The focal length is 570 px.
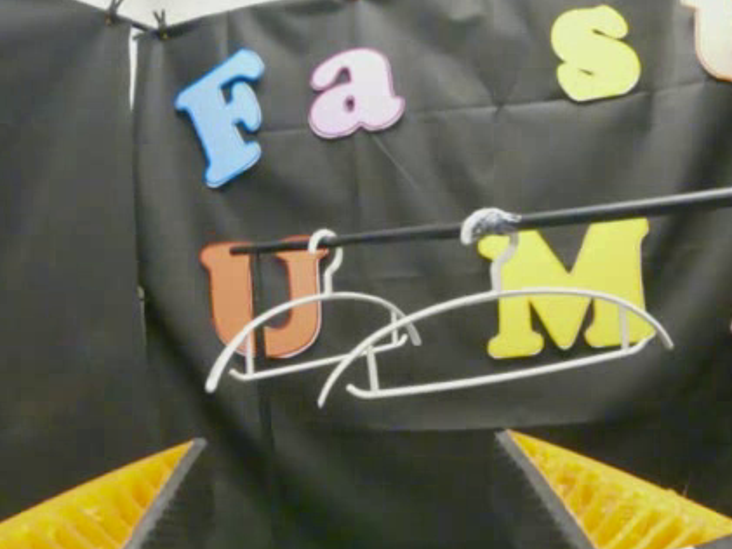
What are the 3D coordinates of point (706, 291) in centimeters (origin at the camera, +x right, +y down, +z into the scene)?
(62.0, 5.4, 89.5)

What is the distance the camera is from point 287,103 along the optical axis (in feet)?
3.899

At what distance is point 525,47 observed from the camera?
1.025 meters

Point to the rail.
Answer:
(633, 207)

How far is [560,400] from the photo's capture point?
39.34 inches

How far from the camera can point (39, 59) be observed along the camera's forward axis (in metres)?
1.023

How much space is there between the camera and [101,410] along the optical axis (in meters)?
1.098

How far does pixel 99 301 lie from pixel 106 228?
0.188 meters

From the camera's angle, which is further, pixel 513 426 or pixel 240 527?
pixel 240 527

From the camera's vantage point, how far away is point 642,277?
0.942 meters

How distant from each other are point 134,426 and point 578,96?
4.042 feet

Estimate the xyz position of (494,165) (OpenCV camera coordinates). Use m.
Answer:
(0.250, -0.235, 1.051)

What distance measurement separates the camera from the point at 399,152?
1.118 meters

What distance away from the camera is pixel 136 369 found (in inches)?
47.05

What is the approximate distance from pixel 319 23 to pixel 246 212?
20.94 inches

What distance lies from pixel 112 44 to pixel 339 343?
100.5 cm

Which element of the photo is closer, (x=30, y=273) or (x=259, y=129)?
(x=30, y=273)
